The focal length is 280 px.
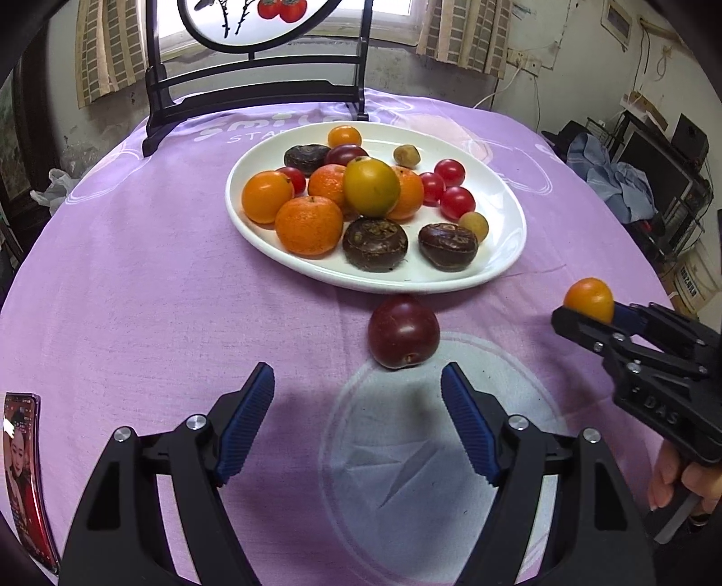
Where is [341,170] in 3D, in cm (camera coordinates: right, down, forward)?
(-1.2, -9.4, 19.1)

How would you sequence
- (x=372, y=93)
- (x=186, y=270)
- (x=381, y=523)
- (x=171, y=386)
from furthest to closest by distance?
(x=372, y=93) > (x=186, y=270) > (x=171, y=386) > (x=381, y=523)

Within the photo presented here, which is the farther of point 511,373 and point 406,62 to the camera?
point 406,62

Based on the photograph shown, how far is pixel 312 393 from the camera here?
140 mm

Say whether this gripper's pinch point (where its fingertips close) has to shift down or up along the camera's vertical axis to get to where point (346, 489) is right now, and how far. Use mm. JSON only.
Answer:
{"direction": "down", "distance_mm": 59}

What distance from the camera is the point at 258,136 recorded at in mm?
298

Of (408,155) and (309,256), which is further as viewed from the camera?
(408,155)

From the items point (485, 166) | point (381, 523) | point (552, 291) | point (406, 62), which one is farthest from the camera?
point (406, 62)

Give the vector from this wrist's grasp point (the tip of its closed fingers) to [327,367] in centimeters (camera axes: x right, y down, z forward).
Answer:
(-1.6, 0.4, 2.0)

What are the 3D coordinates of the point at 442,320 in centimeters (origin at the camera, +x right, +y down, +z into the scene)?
(5.6, 1.5, 17.4)

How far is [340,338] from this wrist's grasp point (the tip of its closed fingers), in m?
0.033

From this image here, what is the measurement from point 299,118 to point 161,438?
1.411 feet

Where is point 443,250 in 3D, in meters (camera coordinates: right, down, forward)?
(0.057, -0.030, 0.173)

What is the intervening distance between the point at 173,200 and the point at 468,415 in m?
0.294

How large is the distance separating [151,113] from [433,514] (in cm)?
57.9

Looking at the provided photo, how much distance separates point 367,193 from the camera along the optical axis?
0.164 metres

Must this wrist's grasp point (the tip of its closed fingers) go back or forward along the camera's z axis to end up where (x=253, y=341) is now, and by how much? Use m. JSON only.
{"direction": "forward", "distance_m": 0.023}

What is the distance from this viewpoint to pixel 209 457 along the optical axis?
6.2cm

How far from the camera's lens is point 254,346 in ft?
0.499

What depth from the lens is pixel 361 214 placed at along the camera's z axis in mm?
176

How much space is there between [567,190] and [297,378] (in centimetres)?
45.9

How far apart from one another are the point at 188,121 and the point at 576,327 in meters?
0.611

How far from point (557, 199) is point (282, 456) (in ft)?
1.399

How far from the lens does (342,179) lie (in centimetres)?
16.9

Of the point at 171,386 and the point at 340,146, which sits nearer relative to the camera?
the point at 171,386

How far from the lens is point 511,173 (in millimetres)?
315

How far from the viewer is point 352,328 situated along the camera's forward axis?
165mm
